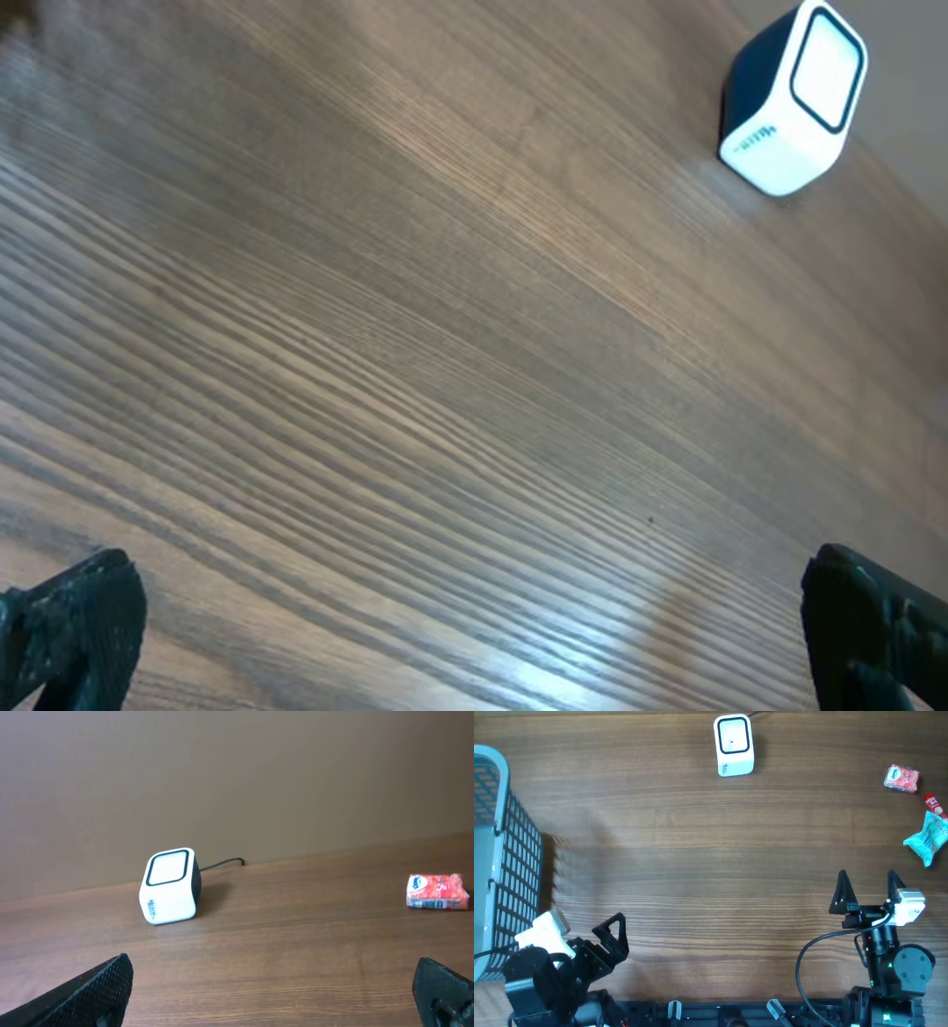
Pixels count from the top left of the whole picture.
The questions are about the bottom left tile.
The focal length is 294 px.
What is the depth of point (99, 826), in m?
0.629
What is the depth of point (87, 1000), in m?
0.073
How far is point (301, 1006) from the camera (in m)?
0.300
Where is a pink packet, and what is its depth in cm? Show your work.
Position in the image: (437, 891)
Edges: (438, 874), (438, 909)
Size in the image = 909 - 874 = 35 px
Actual size ≈ 4.9 cm
Distance from the camera = focal length · actual size / size in the image = 294 · 4.9 / 35 = 41.2 cm
